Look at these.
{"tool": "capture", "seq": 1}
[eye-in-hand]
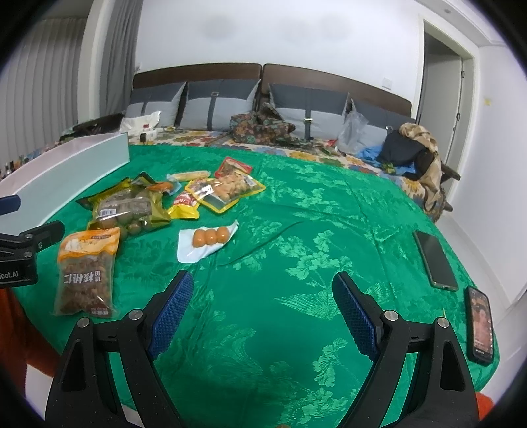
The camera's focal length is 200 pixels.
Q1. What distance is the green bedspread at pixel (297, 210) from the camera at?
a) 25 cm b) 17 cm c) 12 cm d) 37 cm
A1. d)

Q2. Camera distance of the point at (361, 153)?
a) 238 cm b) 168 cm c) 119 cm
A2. c)

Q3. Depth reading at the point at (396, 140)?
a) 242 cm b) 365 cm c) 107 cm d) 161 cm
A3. c)

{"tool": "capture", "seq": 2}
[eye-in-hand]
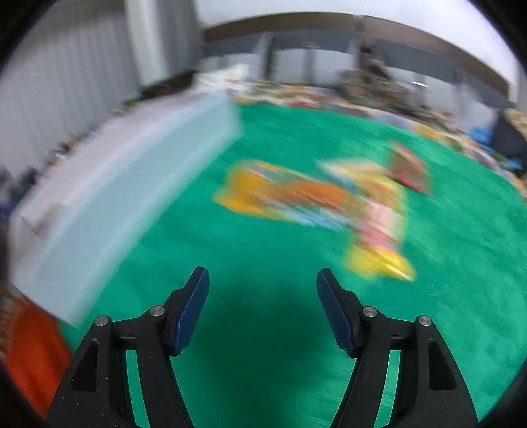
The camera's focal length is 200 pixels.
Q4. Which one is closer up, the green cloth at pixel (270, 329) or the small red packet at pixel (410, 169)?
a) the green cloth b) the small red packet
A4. a)

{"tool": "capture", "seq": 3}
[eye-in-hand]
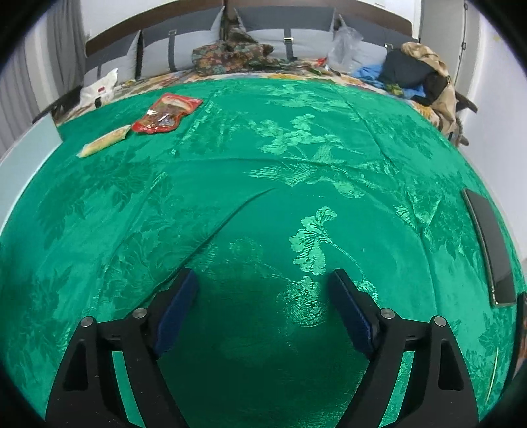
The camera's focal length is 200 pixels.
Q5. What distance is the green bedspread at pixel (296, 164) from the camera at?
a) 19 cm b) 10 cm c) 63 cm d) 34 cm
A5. a)

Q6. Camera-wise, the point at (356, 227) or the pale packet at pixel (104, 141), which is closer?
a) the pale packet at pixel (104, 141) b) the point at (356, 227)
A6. b)

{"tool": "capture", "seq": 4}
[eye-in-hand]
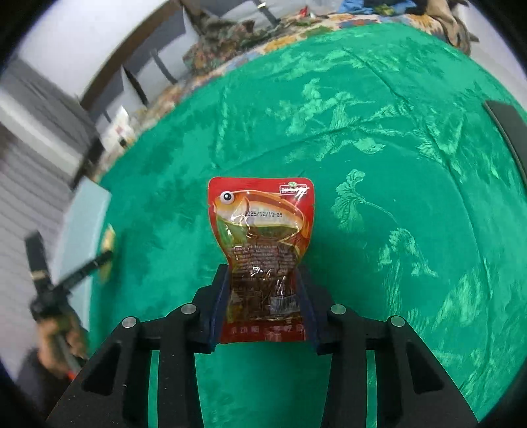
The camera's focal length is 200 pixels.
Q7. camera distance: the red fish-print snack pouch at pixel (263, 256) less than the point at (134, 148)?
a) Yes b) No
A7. a)

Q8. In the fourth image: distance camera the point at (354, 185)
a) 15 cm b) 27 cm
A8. a)

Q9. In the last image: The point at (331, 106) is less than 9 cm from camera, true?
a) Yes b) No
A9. b)

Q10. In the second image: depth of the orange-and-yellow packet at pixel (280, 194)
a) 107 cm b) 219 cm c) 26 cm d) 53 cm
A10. c)

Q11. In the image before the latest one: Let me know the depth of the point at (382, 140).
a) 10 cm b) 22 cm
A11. b)

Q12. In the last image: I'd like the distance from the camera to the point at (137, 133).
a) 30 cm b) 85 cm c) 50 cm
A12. b)

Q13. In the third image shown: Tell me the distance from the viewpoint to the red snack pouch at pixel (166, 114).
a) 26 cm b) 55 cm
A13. a)

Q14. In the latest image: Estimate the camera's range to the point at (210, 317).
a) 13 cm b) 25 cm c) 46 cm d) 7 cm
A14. d)

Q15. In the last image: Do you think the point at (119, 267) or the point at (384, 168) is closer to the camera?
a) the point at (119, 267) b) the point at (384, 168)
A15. b)

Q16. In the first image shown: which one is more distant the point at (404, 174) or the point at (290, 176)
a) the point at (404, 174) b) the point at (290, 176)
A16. a)

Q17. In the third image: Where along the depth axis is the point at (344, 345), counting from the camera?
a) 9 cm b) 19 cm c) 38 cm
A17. a)

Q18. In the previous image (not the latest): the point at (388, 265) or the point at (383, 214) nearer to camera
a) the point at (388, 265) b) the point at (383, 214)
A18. a)

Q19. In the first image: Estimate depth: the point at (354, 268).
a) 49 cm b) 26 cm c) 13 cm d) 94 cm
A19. b)

